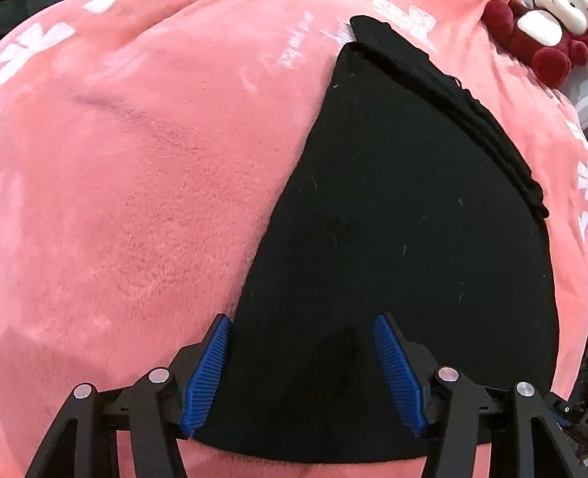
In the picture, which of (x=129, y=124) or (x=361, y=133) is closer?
(x=129, y=124)

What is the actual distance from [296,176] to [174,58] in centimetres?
13.9

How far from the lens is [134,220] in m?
0.115

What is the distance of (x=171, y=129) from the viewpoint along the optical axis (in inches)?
5.54

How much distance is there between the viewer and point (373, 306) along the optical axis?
0.144m

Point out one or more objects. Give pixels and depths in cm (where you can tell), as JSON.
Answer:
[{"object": "flat black knit garment", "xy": [394, 226]}, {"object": "pink plush blanket", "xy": [99, 194], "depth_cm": 11.3}]

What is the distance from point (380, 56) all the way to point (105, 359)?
1.069ft

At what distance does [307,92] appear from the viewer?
0.193 metres

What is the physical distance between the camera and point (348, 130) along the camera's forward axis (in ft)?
0.613

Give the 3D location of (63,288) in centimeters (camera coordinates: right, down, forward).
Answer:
(-10.1, 2.0, 9.2)

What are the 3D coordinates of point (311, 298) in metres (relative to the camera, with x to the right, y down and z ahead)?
(0.008, 0.028, 0.130)

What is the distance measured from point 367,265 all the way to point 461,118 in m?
0.245

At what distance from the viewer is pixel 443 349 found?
15.6cm

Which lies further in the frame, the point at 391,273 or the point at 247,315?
the point at 391,273

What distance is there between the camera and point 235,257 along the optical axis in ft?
0.413

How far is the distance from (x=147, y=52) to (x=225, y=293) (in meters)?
0.203

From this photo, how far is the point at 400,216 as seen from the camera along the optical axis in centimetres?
17.7

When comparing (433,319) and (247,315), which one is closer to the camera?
(247,315)
